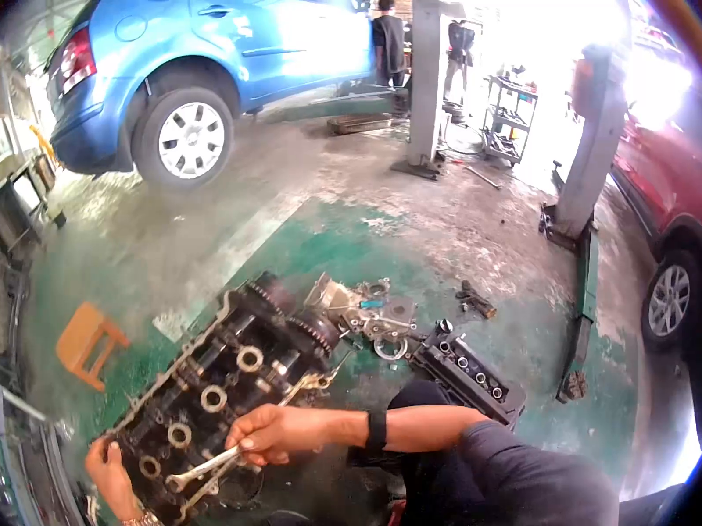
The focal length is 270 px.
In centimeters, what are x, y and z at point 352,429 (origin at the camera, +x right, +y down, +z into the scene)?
(0.5, 20.9, 29.3)

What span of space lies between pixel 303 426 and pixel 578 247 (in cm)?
185.3

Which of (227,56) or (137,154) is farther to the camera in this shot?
(227,56)

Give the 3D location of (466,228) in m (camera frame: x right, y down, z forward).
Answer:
(0.645, -0.191, 1.392)

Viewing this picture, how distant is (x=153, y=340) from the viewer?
0.844 meters

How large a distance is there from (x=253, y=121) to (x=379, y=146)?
0.994m

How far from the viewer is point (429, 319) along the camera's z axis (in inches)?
40.56

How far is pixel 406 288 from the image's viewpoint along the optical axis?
3.717ft

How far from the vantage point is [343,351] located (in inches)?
36.28

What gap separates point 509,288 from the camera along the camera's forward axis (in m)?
1.122

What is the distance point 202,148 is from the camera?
107.5cm

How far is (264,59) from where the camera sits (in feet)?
3.757

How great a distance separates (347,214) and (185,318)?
3.229 feet

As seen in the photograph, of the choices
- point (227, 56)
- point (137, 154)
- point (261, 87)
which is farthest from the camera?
point (261, 87)

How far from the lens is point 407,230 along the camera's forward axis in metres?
1.376

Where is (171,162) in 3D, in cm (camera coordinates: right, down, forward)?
(-80.0, -46.1, 95.7)

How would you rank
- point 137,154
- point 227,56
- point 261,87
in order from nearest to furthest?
1. point 137,154
2. point 227,56
3. point 261,87

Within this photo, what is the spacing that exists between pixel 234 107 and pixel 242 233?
0.774m

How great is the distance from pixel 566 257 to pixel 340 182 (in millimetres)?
1549

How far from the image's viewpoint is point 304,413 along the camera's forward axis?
283 mm

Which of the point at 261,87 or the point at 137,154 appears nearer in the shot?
the point at 137,154

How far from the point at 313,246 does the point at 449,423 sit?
1.085 metres
